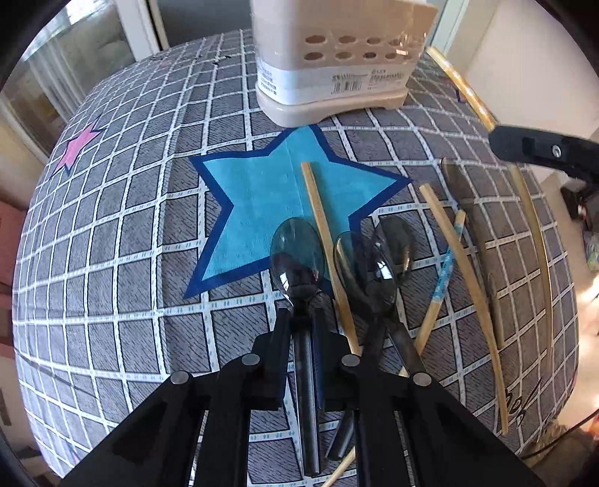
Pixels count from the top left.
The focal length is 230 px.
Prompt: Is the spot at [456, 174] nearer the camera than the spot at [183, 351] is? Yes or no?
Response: no

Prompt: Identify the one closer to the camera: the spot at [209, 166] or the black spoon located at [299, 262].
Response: black spoon located at [299, 262]

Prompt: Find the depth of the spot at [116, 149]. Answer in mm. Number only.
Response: 172

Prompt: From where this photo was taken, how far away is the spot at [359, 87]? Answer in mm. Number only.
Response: 158

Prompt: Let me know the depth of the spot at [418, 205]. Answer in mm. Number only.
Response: 158

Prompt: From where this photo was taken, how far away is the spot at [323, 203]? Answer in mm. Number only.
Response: 153

